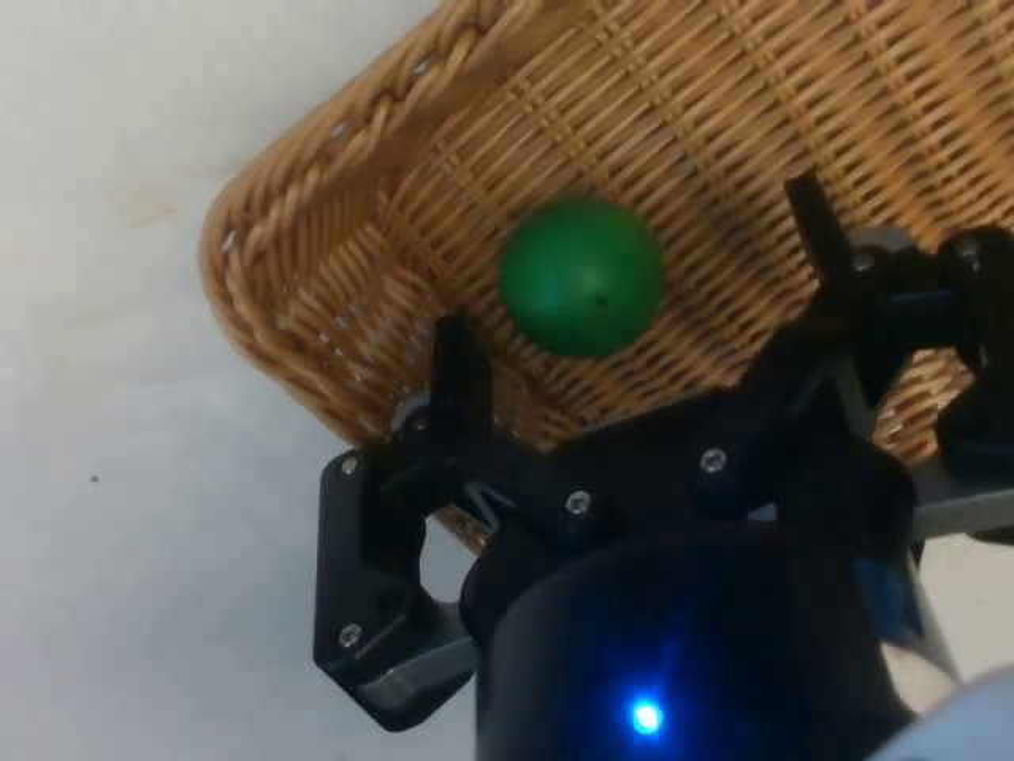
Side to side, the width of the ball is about 1.8 inches.
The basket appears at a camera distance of 9.8 inches.
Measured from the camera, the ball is 9.7 inches away.
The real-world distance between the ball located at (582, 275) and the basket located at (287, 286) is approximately 3.0 inches.
